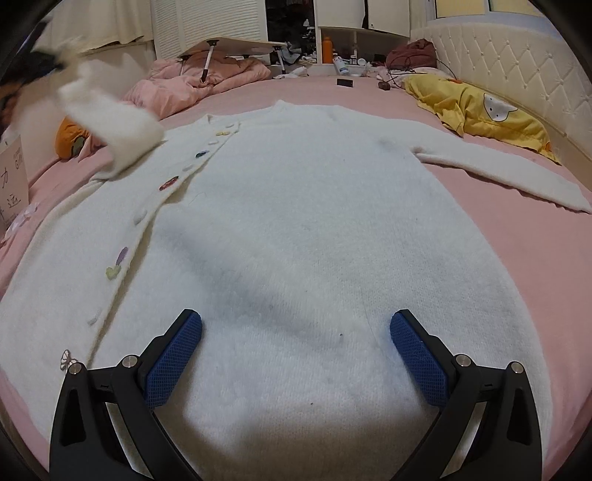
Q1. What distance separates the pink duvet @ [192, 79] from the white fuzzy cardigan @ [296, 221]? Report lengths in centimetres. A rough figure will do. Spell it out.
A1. ninety-eight centimetres

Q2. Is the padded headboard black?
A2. No, the padded headboard is cream-coloured.

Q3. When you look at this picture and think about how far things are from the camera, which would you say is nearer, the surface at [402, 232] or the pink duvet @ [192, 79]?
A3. the surface at [402, 232]

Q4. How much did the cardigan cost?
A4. Can't tell from the photo.

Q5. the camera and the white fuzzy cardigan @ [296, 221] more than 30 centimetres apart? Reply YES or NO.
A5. NO

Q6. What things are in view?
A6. A white cardigan on a pink bed, a yellow cloth item, a bunched pink cover, a small folding table, an orange bottle and two black gripper jaws with blue pads.

